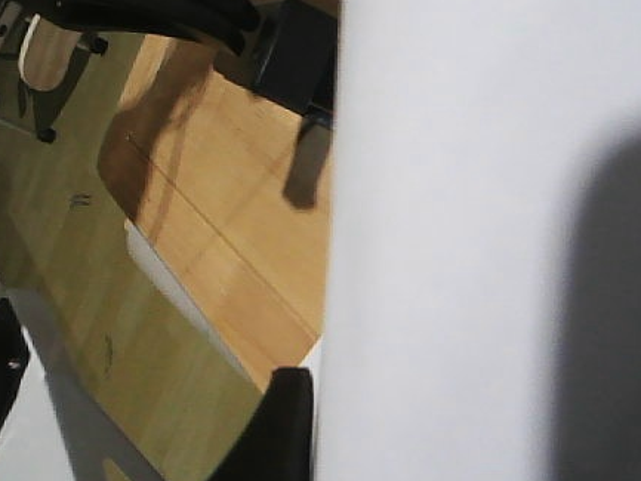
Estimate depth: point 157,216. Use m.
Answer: 0.453 m
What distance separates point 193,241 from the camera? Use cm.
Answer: 41.5 cm
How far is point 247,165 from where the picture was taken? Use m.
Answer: 0.392 m
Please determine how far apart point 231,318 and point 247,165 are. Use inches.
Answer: 3.3 in
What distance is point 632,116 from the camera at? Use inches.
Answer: 1.9 in
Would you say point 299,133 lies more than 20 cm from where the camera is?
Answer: yes
